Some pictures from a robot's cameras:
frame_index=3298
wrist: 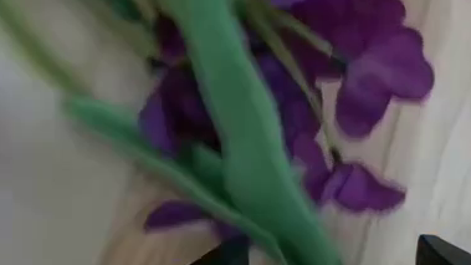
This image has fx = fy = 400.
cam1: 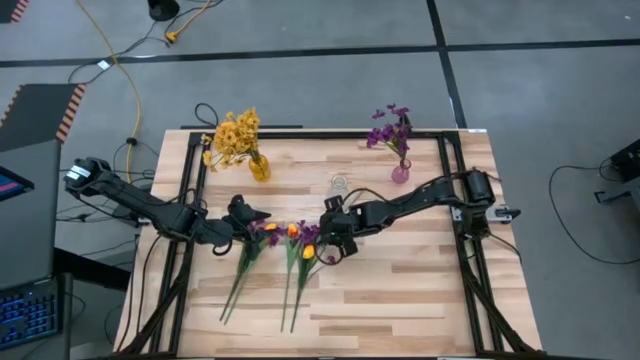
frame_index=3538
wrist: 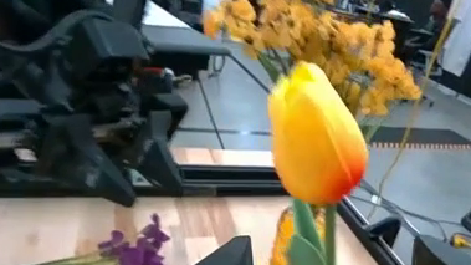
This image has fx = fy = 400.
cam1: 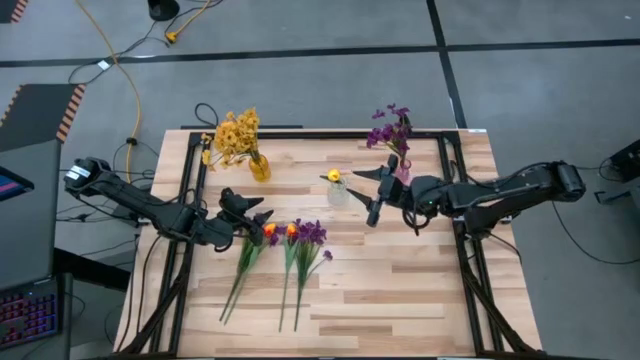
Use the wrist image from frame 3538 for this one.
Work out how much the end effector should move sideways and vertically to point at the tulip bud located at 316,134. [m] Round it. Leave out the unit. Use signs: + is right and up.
(0.00, 0.03)
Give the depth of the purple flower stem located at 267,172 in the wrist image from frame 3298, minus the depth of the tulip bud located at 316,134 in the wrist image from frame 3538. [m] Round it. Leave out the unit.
-0.03
